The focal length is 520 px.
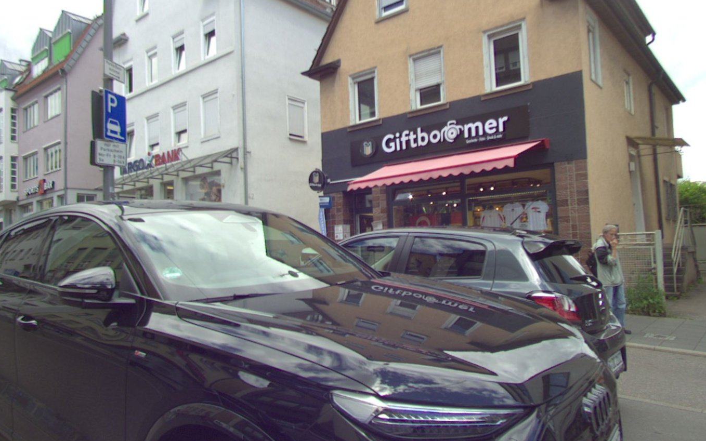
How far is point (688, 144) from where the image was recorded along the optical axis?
14.6 meters

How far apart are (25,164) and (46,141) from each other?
148 inches

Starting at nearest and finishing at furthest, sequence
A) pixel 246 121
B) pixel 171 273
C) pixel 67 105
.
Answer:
1. pixel 171 273
2. pixel 246 121
3. pixel 67 105

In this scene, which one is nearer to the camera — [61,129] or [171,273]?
[171,273]

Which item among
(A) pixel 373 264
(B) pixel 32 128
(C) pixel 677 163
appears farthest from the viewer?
(B) pixel 32 128

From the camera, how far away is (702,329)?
29.3ft

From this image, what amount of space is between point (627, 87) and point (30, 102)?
3129 centimetres

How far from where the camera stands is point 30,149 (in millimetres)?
29937

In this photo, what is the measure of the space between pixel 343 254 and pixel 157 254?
1976mm

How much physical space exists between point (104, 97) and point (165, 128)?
1518 cm

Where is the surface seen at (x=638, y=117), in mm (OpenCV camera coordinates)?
(8194, -2913, 15725)

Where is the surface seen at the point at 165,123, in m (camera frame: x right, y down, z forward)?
(-7.72, -3.87, 20.67)

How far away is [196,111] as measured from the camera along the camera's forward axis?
19.5m

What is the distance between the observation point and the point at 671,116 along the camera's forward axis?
20759mm

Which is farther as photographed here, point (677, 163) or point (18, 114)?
point (18, 114)

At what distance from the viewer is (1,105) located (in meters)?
31.1

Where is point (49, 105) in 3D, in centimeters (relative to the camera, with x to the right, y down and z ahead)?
(-1750, -641, 2852)

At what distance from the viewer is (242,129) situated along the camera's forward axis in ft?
59.2

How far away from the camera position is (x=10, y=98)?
31111 millimetres

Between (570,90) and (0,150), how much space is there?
3331 cm

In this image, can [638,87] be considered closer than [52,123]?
Yes

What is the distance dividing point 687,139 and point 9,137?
3469 cm

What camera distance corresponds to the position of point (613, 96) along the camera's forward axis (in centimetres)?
1327
